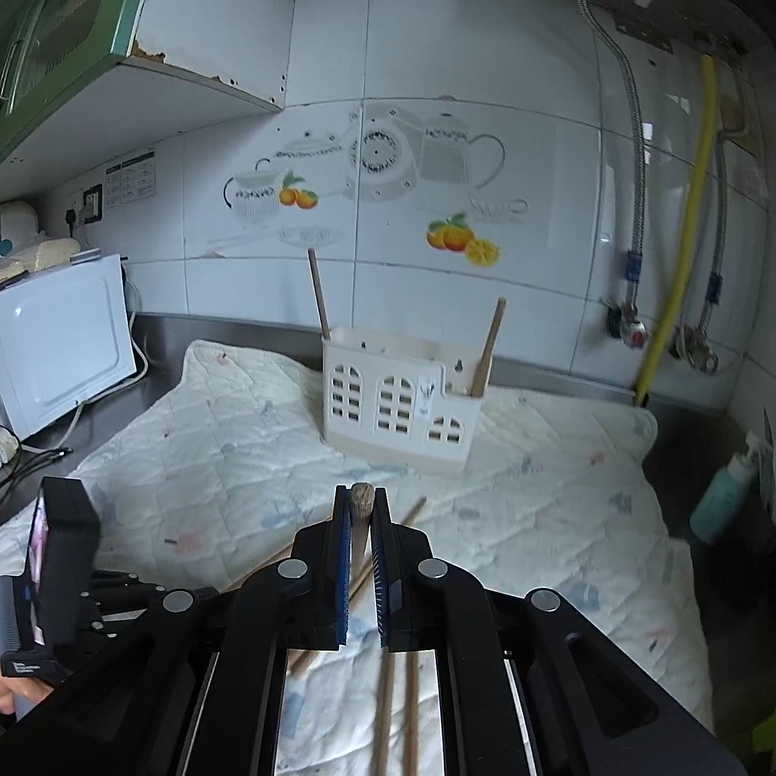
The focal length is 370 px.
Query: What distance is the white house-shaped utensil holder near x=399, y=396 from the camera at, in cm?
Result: Estimated at 41 cm.
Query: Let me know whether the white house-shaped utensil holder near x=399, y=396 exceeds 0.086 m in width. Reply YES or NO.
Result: YES
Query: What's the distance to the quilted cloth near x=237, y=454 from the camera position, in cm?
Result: Looks like 45 cm.
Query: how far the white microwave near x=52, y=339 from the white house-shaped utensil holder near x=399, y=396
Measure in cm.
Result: About 55 cm apart.
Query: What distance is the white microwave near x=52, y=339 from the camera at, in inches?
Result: Its depth is about 17 in.
